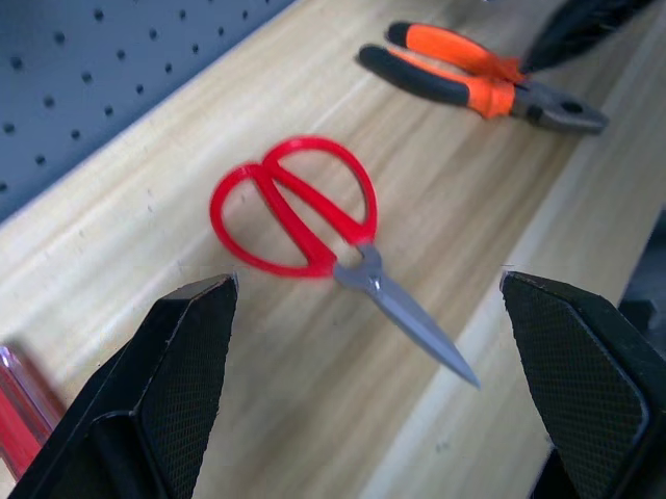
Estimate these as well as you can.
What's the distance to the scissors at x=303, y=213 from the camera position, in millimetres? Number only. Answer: 233
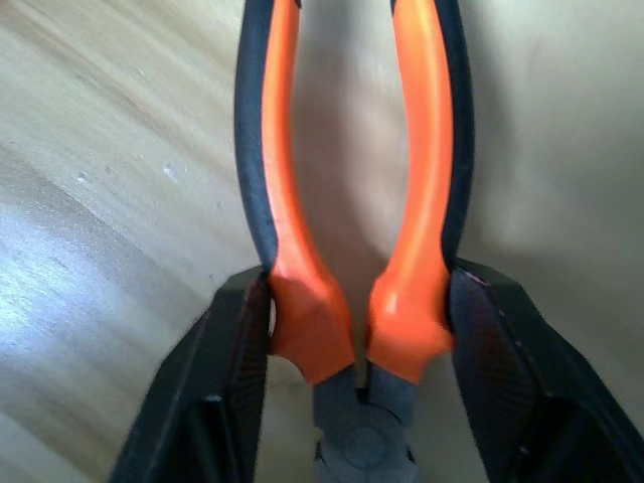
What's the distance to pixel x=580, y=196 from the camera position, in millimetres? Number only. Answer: 113
